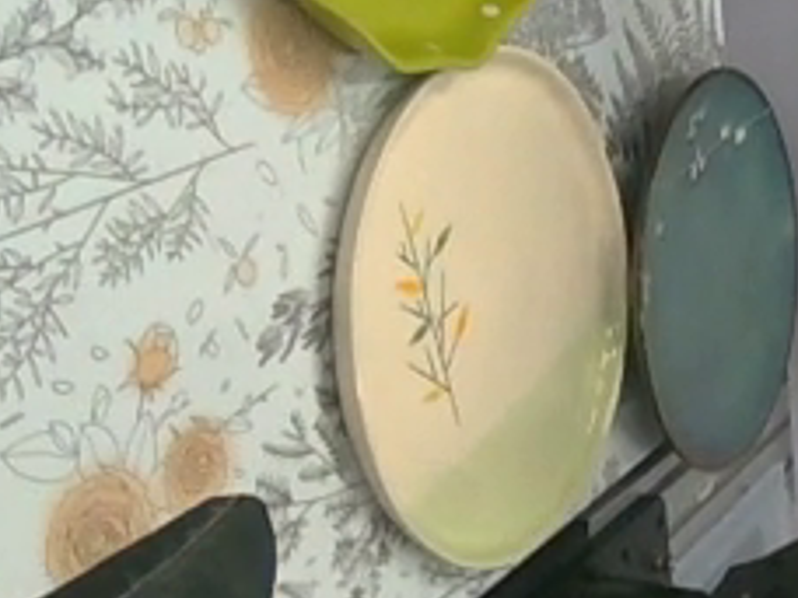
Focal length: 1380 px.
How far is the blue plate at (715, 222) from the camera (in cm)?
72.0
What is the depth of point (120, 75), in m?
0.392
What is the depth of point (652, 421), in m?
0.717
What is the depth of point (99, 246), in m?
0.389
